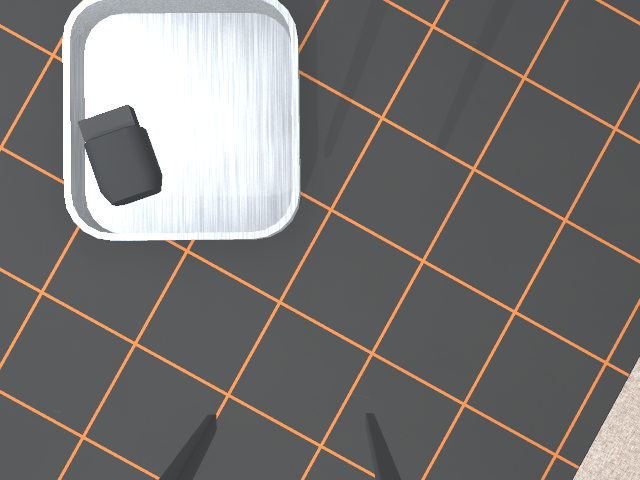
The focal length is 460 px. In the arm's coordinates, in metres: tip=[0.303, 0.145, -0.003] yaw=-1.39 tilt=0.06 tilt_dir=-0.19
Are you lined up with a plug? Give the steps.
Plug: pixel (121, 156)
Spot straight below the gripper: (299, 360)
Offset right in the picture ~ -0.069 m
Offset up in the picture ~ 0.086 m
Picture right, in the arm's axes = (cos(yaw), sin(yaw)) = (cos(-1.39), sin(-1.39)) = (0.180, -0.984)
Picture up, in the arm's axes = (-sin(yaw), cos(yaw)) = (0.984, 0.180)
Move = offset right * picture right + offset up * picture up = -0.069 * (0.180, -0.984) + 0.086 * (0.984, 0.180) = (0.072, 0.083) m
Target = tip + move = (0.303, 0.145) + (0.072, 0.083) = (0.375, 0.228) m
Length of the move = sqrt(0.072**2 + 0.083**2) = 0.110 m
Lined up (within 0.02 m)? 0.110 >= 0.02, so no
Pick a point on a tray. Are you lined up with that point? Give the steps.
Tray: pixel (189, 115)
Spot straight below the gripper: (299, 360)
Offset right in the picture ~ -0.046 m
Offset up in the picture ~ 0.106 m
Picture right, in the arm's axes = (cos(yaw), sin(yaw)) = (cos(-1.39), sin(-1.39)) = (0.180, -0.984)
Picture up, in the arm's axes = (-sin(yaw), cos(yaw)) = (0.984, 0.180)
Move = offset right * picture right + offset up * picture up = -0.046 * (0.180, -0.984) + 0.106 * (0.984, 0.180) = (0.096, 0.064) m
Target = tip + move = (0.303, 0.145) + (0.096, 0.064) = (0.399, 0.209) m
Length of the move = sqrt(0.096**2 + 0.064**2) = 0.115 m
Lined up (within 0.02 m)? 0.115 >= 0.02, so no
